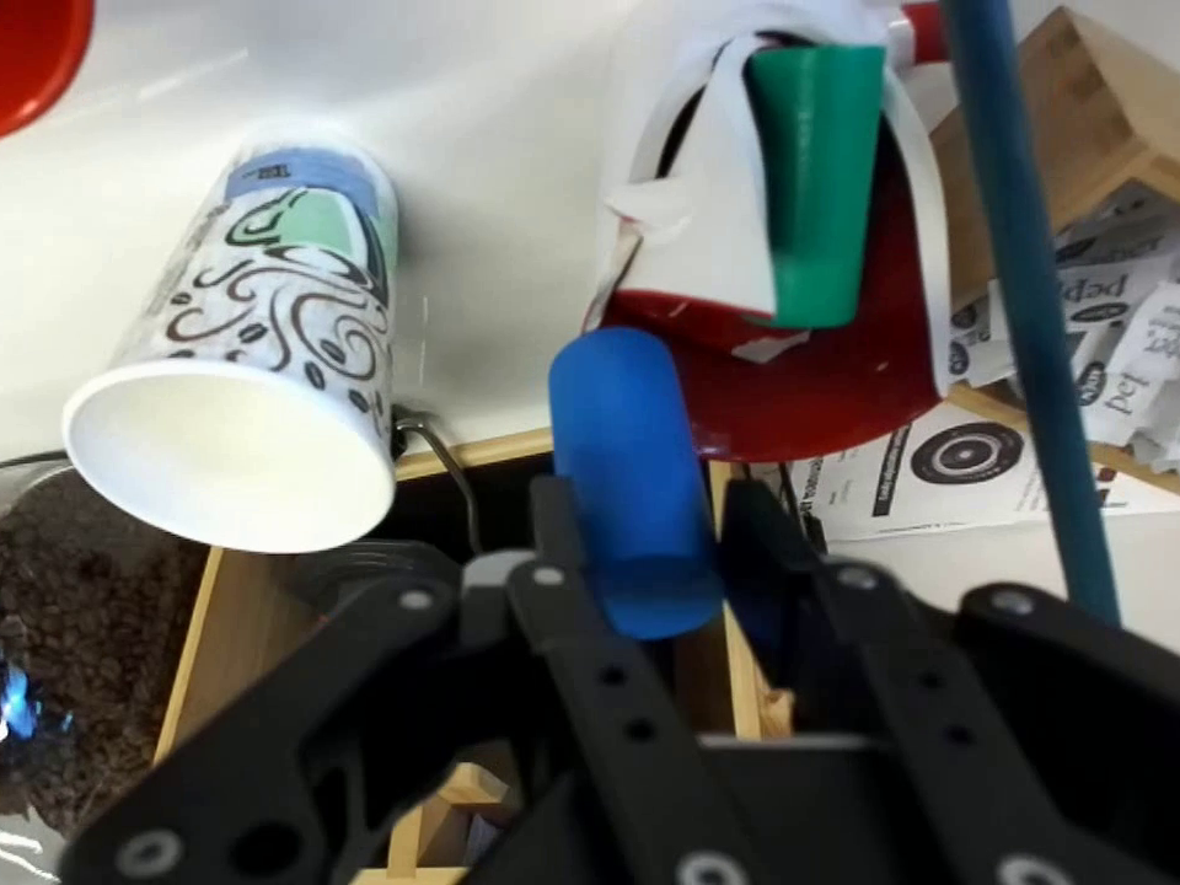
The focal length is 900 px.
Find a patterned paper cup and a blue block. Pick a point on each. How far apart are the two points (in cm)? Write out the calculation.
Patterned paper cup: at (267, 370), depth ≈ 21.6 cm
Blue block: at (629, 456), depth ≈ 17.2 cm
Gap in the image plane ≈ 8.2 cm
Depth gap = 21.6 - 17.2 = 4.4 cm
Straight-line distance = √(gap in the image plane² + depth gap²) = √(8.2² + 4.4²) = 9.3 cm
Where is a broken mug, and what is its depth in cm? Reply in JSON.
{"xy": [900, 332], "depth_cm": 22.1}
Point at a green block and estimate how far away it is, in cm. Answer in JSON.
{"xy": [819, 184], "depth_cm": 19.9}
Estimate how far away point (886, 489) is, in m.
0.41
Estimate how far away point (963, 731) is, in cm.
8.9
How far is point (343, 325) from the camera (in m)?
0.24
